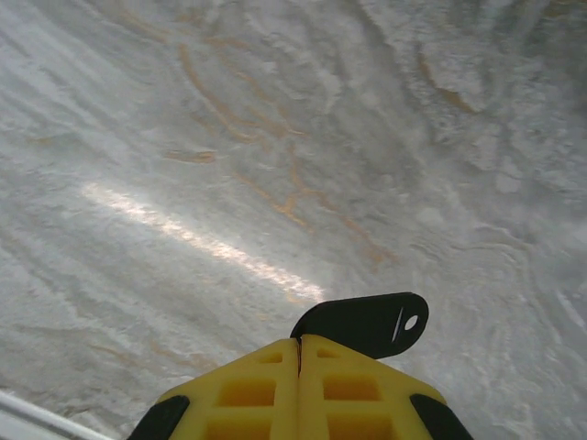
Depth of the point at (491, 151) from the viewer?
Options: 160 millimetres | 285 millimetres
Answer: 160 millimetres
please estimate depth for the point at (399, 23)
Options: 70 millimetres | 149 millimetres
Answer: 149 millimetres
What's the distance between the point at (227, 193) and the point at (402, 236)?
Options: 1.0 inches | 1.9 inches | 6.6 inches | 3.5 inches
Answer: 3.5 inches
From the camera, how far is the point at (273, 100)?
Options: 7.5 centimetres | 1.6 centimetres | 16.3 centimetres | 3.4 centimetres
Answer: 16.3 centimetres
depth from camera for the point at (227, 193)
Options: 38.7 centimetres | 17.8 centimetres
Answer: 17.8 centimetres
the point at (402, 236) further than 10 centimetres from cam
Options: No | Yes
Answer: Yes
